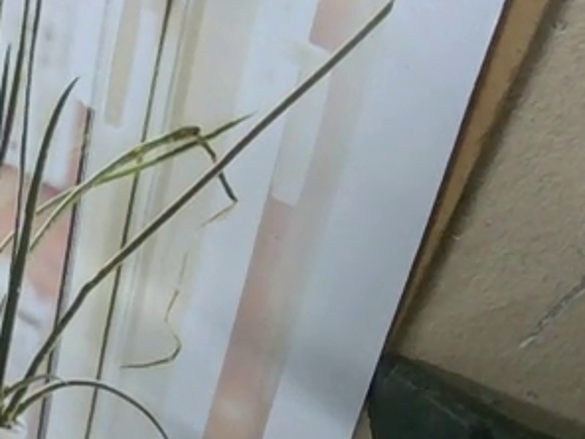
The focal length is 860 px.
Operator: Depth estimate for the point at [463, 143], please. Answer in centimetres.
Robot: The camera sees the point at [463, 143] at a depth of 14.0 centimetres.
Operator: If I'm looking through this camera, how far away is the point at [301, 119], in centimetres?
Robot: The camera is separated from the point at [301, 119] by 14.9 centimetres.
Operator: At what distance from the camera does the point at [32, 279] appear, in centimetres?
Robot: The z-distance from the camera to the point at [32, 279] is 18.6 centimetres.
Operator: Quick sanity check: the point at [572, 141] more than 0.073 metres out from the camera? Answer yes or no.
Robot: yes
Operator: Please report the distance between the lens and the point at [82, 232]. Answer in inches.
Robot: The point at [82, 232] lies at roughly 6.9 inches from the camera.
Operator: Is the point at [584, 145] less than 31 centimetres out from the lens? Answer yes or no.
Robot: yes
